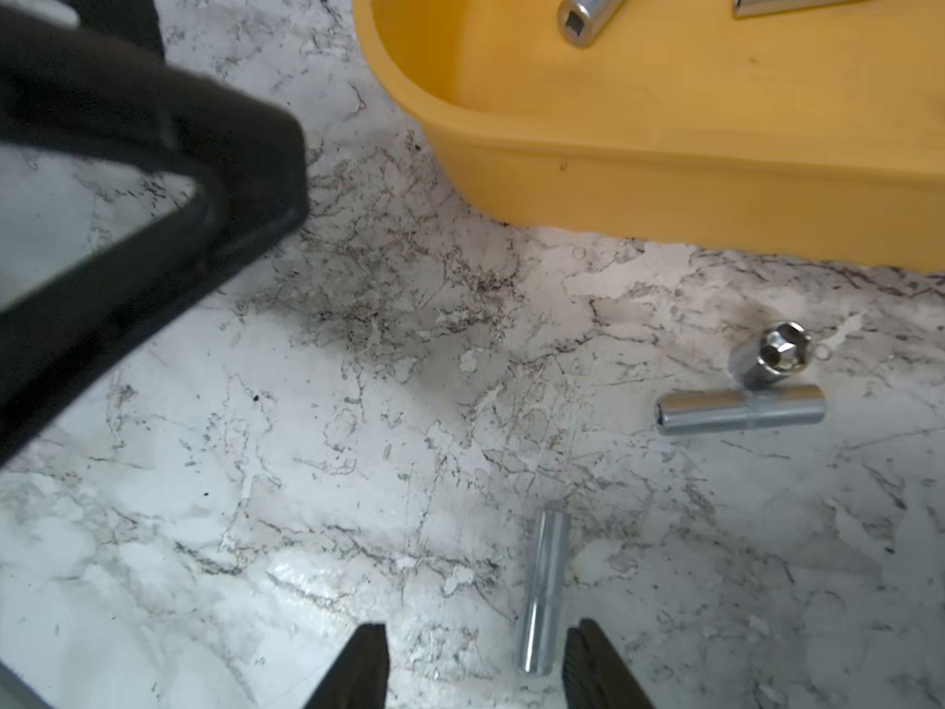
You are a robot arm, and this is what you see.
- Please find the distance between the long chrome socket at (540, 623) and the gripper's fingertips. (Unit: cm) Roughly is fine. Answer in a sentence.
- The gap from the gripper tips to the long chrome socket at (540, 623) is around 5 cm.
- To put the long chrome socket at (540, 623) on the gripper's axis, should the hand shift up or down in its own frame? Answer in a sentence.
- In the gripper frame, pointing straight at the long chrome socket at (540, 623) requires the gripper to move down.
